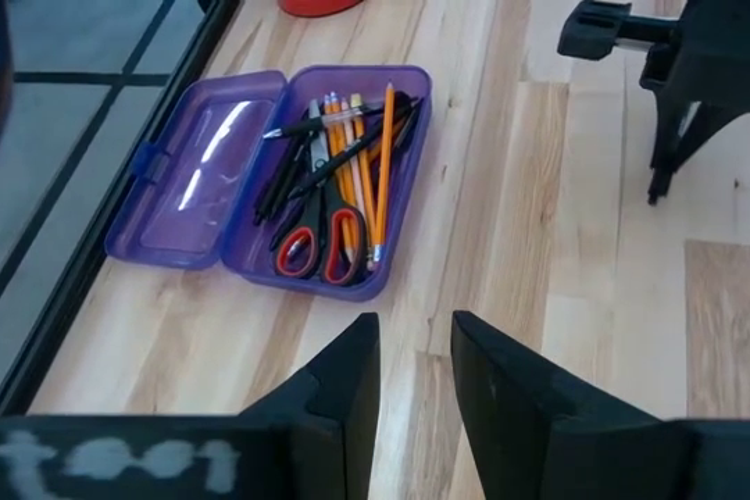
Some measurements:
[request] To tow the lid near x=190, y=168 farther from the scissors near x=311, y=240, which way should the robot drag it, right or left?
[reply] left
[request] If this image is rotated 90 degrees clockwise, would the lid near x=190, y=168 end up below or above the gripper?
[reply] above
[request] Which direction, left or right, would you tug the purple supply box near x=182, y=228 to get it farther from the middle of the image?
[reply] left
